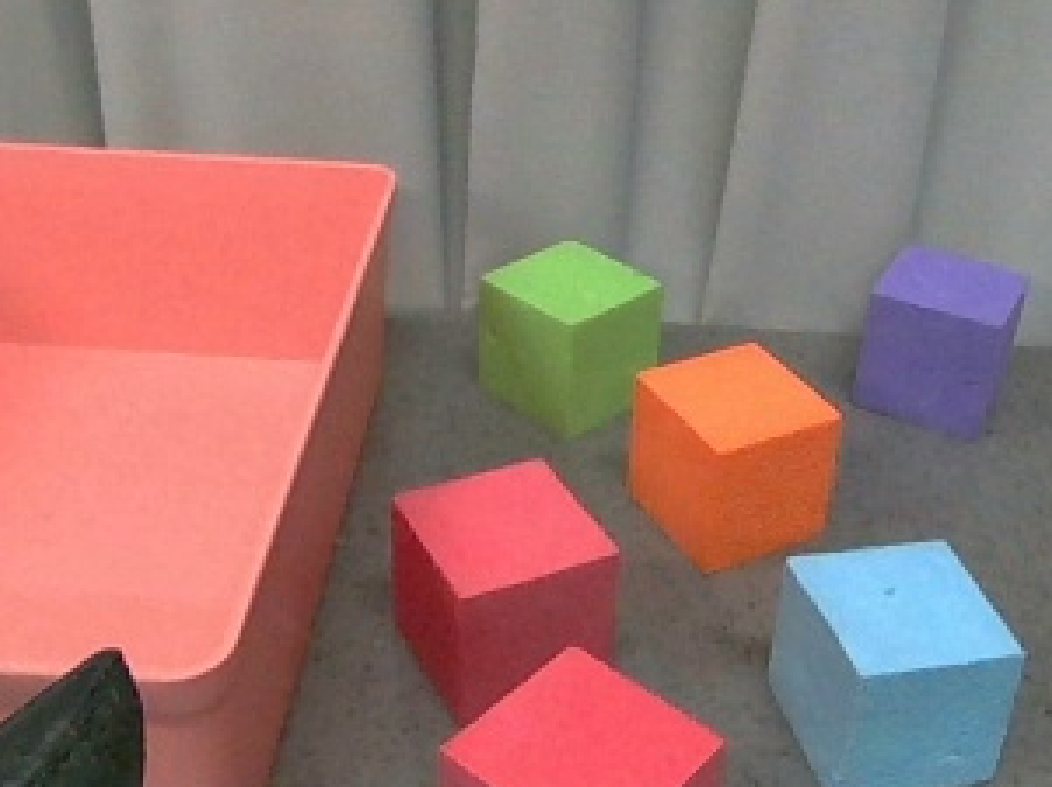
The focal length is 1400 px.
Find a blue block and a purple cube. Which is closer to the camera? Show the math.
Blue block: pixel (892, 673), depth ~ 43.2 cm
Purple cube: pixel (941, 316), depth ~ 62.9 cm
Depths: 43.2 < 62.9
Closer to the camera: blue block
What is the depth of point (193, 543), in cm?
56.0
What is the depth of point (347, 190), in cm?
63.3
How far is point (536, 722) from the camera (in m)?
0.404
